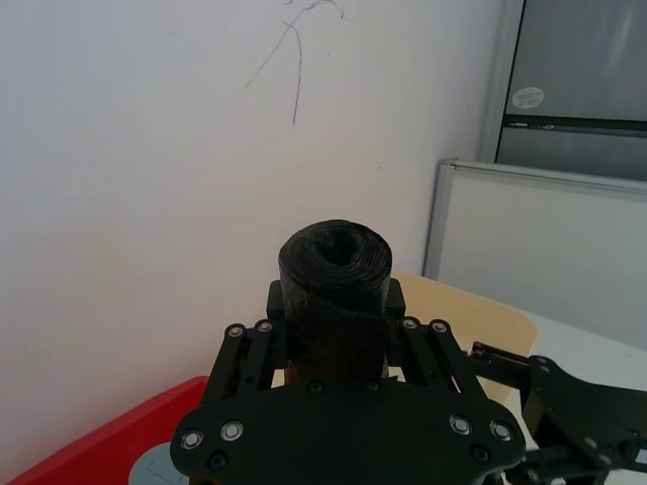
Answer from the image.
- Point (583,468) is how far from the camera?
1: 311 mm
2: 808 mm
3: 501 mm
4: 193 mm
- 4: 193 mm
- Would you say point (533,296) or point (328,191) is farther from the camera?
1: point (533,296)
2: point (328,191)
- 1: point (533,296)
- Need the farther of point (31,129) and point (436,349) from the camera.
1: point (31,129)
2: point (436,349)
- 1: point (31,129)
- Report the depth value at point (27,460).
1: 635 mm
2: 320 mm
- 2: 320 mm
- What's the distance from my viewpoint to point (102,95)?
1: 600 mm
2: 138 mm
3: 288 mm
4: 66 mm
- 3: 288 mm
